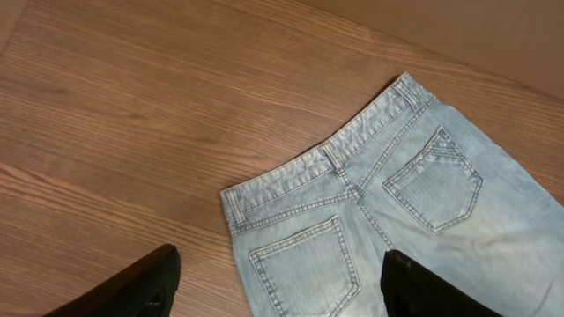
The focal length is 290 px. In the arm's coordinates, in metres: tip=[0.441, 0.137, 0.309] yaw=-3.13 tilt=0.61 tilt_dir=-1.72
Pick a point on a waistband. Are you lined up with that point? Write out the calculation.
Waistband: at (251, 194)
Spot straight below the gripper: (257, 214)
Gap right in the image ≈ -0.010 m
Gap up in the image ≈ 0.029 m
Image right, in the arm's axes = (cos(yaw), sin(yaw)) = (cos(-3.13), sin(-3.13)) = (-1.000, -0.012)
Image up, in the arm's axes = (-sin(yaw), cos(yaw)) = (0.012, -1.000)
Move = gap right × image right + gap up × image up = -0.010 × (-1.000, -0.012) + 0.029 × (0.012, -1.000) = (0.010, -0.029) m
Goal = tip + move = (0.441, 0.137) + (0.010, -0.029) = (0.451, 0.108) m
Length of the move = √(0.010² + (-0.029)²) = 0.031 m
Lined up (within 0.02 m)? 0.031 ≥ 0.02, so no
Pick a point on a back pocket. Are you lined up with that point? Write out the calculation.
Back pocket: at (304, 268)
Spot straight below the gripper: (257, 214)
Gap right in the image ≈ 0.066 m
Gap up in the image ≈ -0.074 m
Image right, in the arm's axes = (cos(yaw), sin(yaw)) = (cos(-3.13), sin(-3.13)) = (-1.000, -0.012)
Image up, in the arm's axes = (-sin(yaw), cos(yaw)) = (0.012, -1.000)
Move = gap right × image right + gap up × image up = 0.066 × (-1.000, -0.012) + (-0.074) × (0.012, -1.000) = (-0.067, 0.073) m
Goal = tip + move = (0.441, 0.137) + (-0.067, 0.073) = (0.374, 0.210) m
Length of the move = √((-0.067)² + 0.073²) = 0.099 m
Lined up (within 0.02 m)? 0.099 ≥ 0.02, so no
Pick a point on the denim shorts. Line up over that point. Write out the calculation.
Denim shorts: at (410, 186)
Spot straight below the gripper: (257, 214)
Gap right in the image ≈ 0.228 m
Gap up in the image ≈ 0.043 m
Image right, in the arm's axes = (cos(yaw), sin(yaw)) = (cos(-3.13), sin(-3.13)) = (-1.000, -0.012)
Image up, in the arm's axes = (-sin(yaw), cos(yaw)) = (0.012, -1.000)
Move = gap right × image right + gap up × image up = 0.228 × (-1.000, -0.012) + 0.043 × (0.012, -1.000) = (-0.227, -0.046) m
Goal = tip + move = (0.441, 0.137) + (-0.227, -0.046) = (0.214, 0.091) m
Length of the move = √((-0.227)² + (-0.046)²) = 0.232 m
Lined up before moving (within 0.02 m)? 0.232 ≥ 0.02, so no
